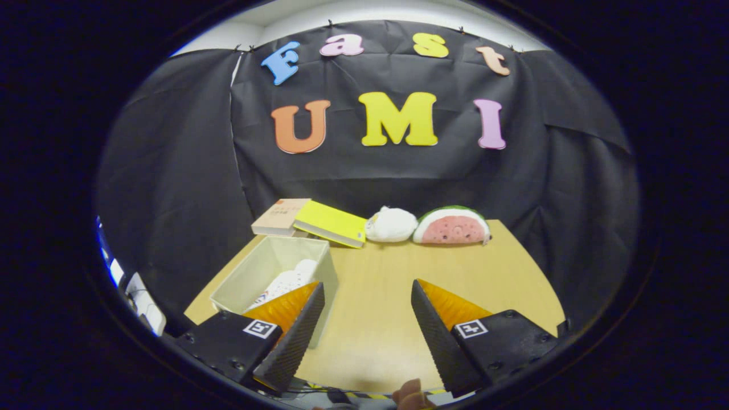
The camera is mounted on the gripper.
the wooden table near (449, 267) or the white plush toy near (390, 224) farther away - the white plush toy
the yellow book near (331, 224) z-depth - 59 cm
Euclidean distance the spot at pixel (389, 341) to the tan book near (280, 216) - 53 cm
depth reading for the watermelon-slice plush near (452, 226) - 55 cm
